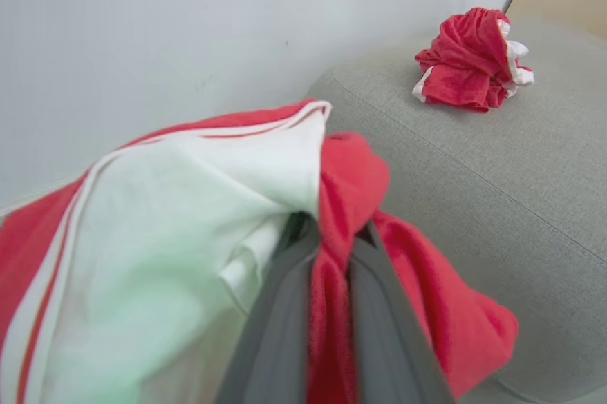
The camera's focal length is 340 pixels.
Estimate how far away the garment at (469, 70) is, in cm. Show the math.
Physical size ≈ 13.3 cm
Opposite edges: (440, 25), (493, 107)
Size in pixels = √((493 − 440)² + (107 − 25)²) = 98 px
Depth = focal length × physical size / size in pixels = 340 × 13.3 / 98 = 46.1 cm
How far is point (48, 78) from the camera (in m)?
0.45
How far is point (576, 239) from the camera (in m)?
0.36
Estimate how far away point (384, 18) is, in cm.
93.0
